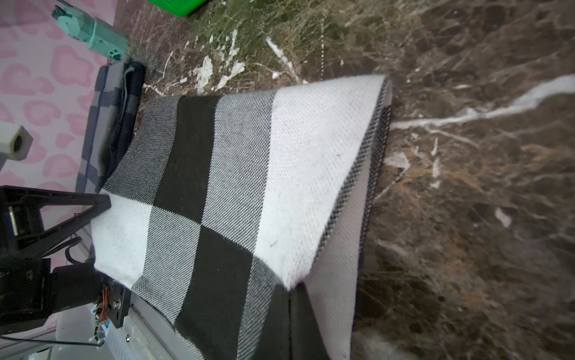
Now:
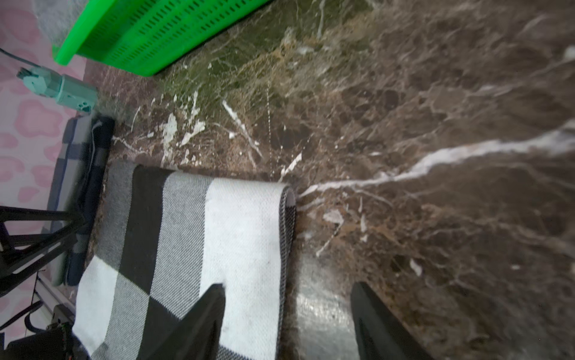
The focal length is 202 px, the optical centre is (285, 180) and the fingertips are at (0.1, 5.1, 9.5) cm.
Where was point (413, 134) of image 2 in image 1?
[522, 59]
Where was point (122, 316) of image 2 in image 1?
[164, 249]
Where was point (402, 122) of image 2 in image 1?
[506, 46]
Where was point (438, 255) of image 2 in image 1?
[539, 204]
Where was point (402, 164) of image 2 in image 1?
[499, 98]
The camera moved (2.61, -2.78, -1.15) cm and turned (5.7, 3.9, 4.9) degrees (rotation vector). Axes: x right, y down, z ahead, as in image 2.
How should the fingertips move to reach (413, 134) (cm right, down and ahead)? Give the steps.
Match in image 1: (522, 59)
Lens distortion: small
With the camera's turn undone = (522, 59) rotated by (-5.7, -3.9, -4.9) degrees = (472, 75)
Shift in x = 472 − 413 = 59 px
Pixels from centre = 472 − 285 = 187 px
Depth = (focal length × move right − pixels from centre × move ahead) / shift = (202 × 2.61 − 187 × (-1.15)) / 59 = (527.22 − (-215.05)) / 59 = 742.27 / 59 = 12.6 cm
Right of the camera ≈ 8.1 cm
Down from the camera ≈ -2.7 cm
From the fingertips = (right, down, depth) − fingertips = (8.1, -2.7, 12.6) − (0.1, 5.1, 9.5) = (8.0, -7.8, 3.1) cm
Between the fingers? no
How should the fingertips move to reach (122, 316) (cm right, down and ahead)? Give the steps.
Match in image 1: (164, 249)
Lens distortion: small, but non-square pixels can throw off triangulation
Depth by eye ≈ 22.8 cm
Right of the camera ≈ -18.5 cm
Down from the camera ≈ 14.4 cm
From the fingertips = (right, down, depth) − fingertips = (-18.5, 14.4, 22.8) − (0.1, 5.1, 9.5) = (-18.6, 9.3, 13.3) cm
Between the fingers? no
